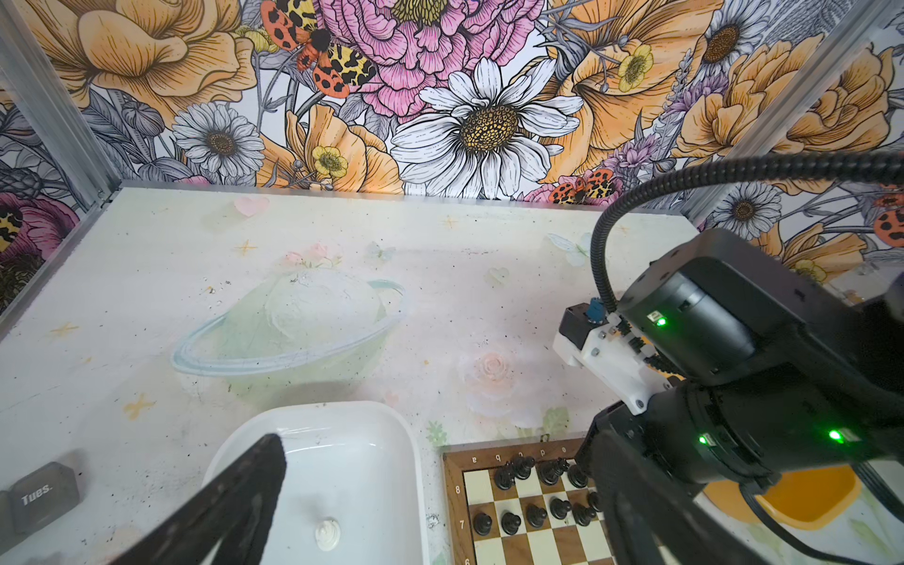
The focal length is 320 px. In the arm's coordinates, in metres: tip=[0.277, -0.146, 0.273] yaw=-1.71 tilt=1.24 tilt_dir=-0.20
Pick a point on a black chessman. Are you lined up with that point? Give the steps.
Black chessman: pixel (481, 520)
Where the gripper would land if it went straight down: (386, 553)
Gap right in the picture ~ 0.081 m
Gap up in the picture ~ 0.019 m
Picture right, in the arm's axes = (cos(yaw), sin(yaw)) = (cos(-1.71), sin(-1.71)) = (-0.139, -0.990)
Picture up, in the arm's axes = (-sin(yaw), cos(yaw)) = (0.990, -0.139)
Move = gap right * picture right + gap up * picture up = 0.081 * (-0.139, -0.990) + 0.019 * (0.990, -0.139) = (0.008, -0.083) m
New position = tip + move = (0.277, -0.146) + (0.008, -0.083) = (0.285, -0.229) m
Length of the move = sqrt(0.008**2 + (-0.083)**2) = 0.083 m
Lined up (within 0.02 m)? 0.083 >= 0.02, so no
